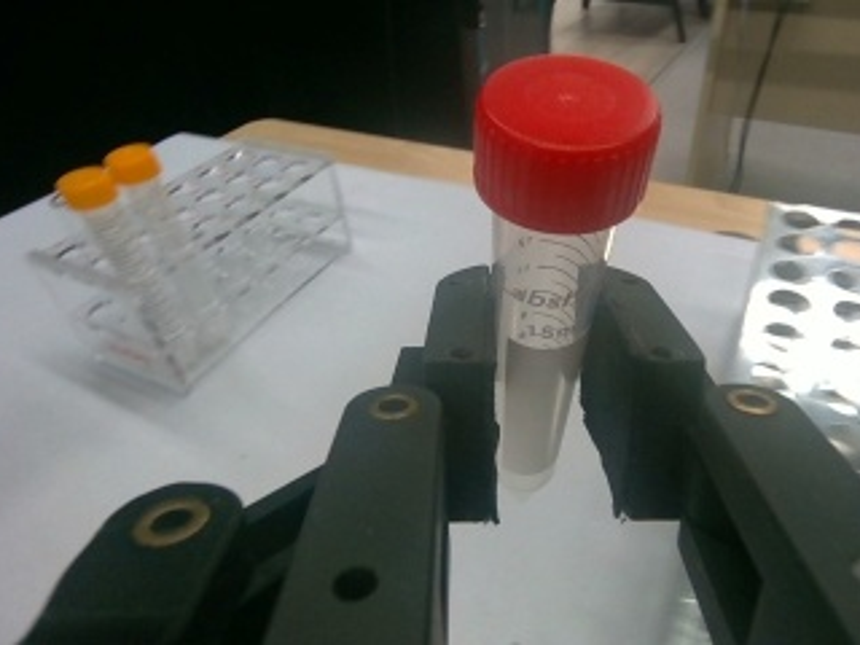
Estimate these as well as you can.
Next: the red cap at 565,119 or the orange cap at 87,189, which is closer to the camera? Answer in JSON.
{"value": "red cap"}

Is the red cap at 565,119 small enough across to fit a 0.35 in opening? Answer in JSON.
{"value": false}

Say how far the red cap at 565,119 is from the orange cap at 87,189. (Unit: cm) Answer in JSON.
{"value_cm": 26.4}

